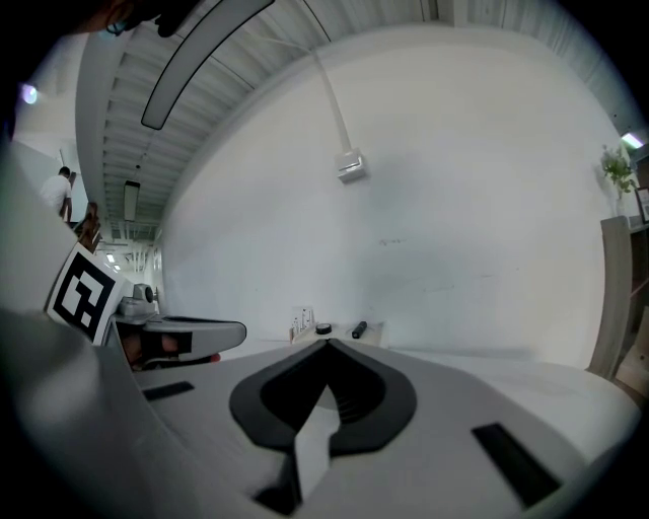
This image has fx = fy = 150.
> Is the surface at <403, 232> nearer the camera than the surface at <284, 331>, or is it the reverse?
The surface at <403, 232>.
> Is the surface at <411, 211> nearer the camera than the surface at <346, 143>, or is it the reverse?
The surface at <411, 211>.
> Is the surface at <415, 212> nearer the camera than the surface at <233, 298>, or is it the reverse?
The surface at <415, 212>.
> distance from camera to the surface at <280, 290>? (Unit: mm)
586 mm.
